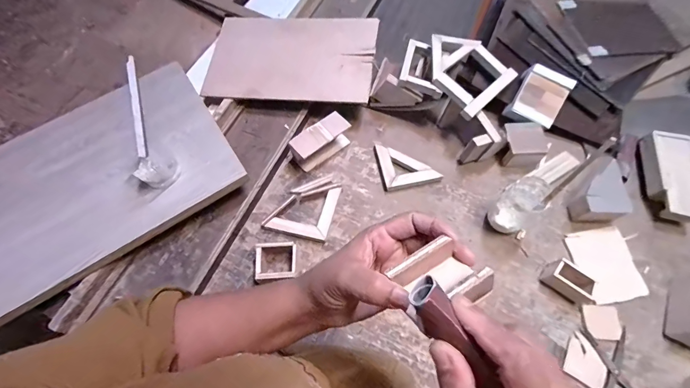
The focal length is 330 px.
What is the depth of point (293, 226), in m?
0.581
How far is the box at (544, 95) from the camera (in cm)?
62.6
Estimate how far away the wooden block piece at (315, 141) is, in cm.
62.5
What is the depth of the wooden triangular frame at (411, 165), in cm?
62.6
